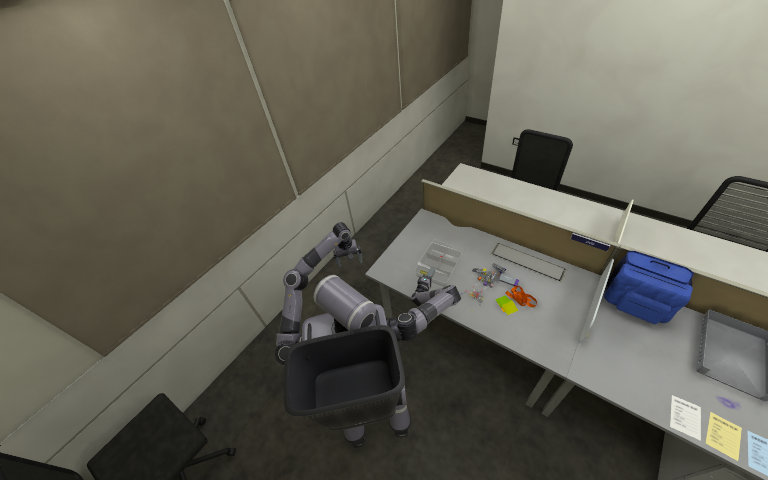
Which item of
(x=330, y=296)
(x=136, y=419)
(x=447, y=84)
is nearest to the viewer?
(x=330, y=296)

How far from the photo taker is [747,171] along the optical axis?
2.620m

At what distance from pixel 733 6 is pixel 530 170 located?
147.5 centimetres

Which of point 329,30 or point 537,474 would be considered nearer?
point 537,474

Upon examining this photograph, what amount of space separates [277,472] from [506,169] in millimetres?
3443

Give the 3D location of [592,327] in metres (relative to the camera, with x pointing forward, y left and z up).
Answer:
(1.783, -1.082, -0.454)

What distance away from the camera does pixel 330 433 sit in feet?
7.370

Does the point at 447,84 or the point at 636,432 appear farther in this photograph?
the point at 447,84

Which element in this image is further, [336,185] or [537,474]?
[336,185]

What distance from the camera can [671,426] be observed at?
1456 millimetres

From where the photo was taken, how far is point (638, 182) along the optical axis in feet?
10.240

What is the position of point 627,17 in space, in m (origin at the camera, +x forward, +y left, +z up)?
(2.443, -1.731, 1.582)

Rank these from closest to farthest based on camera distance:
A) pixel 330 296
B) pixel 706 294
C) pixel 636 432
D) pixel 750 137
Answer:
1. pixel 330 296
2. pixel 706 294
3. pixel 636 432
4. pixel 750 137

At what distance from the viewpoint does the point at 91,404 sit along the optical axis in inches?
73.09

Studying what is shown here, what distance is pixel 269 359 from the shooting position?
263.6 cm

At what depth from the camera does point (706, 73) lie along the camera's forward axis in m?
2.397

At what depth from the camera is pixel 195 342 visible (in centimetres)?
228.8

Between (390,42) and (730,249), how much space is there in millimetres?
2708

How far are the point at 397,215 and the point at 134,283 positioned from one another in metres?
2.347

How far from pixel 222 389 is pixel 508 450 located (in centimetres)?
199.2

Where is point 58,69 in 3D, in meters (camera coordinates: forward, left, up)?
(1.276, 1.208, 0.633)

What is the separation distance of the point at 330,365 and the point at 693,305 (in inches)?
74.48

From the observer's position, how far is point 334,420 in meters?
1.191
